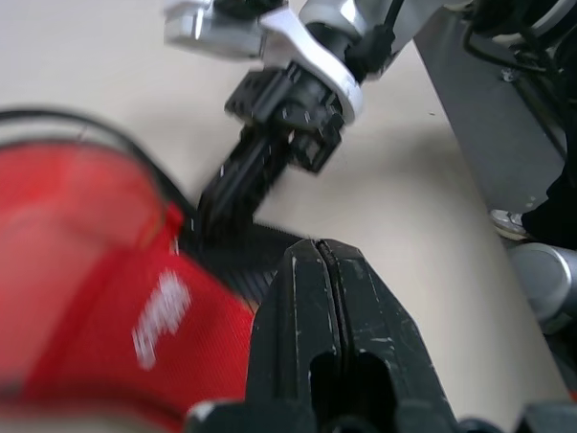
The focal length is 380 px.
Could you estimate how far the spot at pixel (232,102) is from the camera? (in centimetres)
21.7 cm.
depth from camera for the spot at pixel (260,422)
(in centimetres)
About 4.8 cm from the camera.
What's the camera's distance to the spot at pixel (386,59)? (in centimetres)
I'd estimate 23.8 cm.
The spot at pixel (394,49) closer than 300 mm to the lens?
Yes.
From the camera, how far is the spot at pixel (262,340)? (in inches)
Looks like 2.6 in.
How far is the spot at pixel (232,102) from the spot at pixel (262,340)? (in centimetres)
Just about 17.7 cm.
